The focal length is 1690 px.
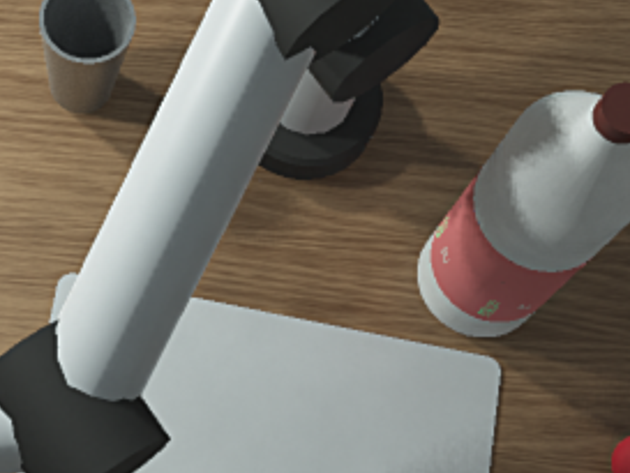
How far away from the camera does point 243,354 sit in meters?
1.178

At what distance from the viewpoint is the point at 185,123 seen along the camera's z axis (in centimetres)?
93.7

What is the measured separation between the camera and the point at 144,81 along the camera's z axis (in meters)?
1.234

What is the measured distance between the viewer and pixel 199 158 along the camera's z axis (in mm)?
937

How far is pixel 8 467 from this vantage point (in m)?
0.984

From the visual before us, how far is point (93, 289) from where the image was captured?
95.9 centimetres

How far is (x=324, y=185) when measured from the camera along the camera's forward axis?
1.232m

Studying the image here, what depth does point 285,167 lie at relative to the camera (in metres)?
1.207

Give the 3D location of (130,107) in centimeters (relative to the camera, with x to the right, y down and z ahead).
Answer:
(-13.4, -9.4, 122.6)

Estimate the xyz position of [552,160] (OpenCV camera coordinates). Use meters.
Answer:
(0.133, -0.043, 0.978)
